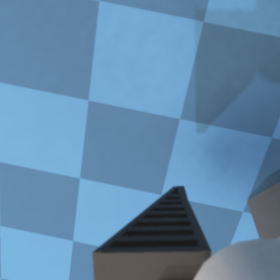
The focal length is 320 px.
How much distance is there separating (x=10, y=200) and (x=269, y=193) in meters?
0.140

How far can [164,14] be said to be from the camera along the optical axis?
13.1cm

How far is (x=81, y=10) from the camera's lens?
13.5 cm

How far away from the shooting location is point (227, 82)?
141 millimetres

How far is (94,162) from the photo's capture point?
0.165m

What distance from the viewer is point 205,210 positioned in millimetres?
171

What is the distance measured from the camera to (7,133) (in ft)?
0.537

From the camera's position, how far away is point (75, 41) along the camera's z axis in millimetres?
140

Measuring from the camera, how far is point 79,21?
13.6 centimetres

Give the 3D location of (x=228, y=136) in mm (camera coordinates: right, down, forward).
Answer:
(43, -2, 151)

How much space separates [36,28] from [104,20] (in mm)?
31

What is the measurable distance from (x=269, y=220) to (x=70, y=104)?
4.22 inches

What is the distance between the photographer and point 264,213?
0.148m

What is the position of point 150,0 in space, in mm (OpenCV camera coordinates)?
(5, -58, 130)

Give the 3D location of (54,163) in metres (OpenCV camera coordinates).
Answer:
(-0.045, 0.012, 0.168)
